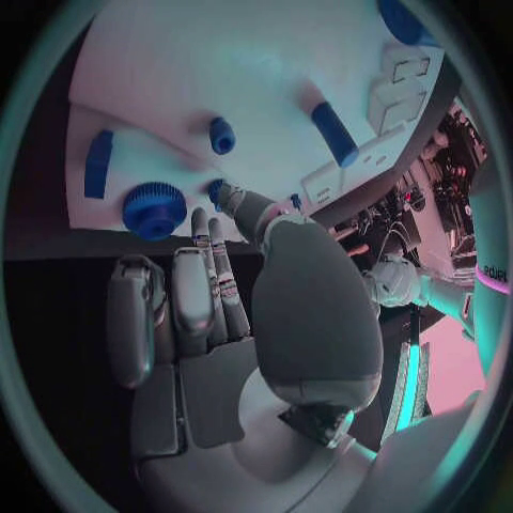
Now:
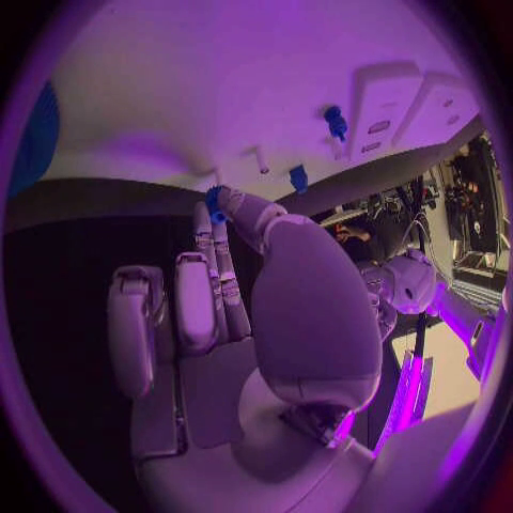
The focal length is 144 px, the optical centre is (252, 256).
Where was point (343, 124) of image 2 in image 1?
[299, 201]
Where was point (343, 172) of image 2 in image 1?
[315, 213]
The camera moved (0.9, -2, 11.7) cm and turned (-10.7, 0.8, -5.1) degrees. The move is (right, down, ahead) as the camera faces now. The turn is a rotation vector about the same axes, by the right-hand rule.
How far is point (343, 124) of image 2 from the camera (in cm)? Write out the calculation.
Match in image 1: (299, 201)
Lens distortion: too large to triangulate
Estimated depth: about 7.7 cm
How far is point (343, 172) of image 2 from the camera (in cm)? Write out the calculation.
Match in image 1: (315, 213)
Lens distortion: too large to triangulate
Estimated depth: about 19.8 cm
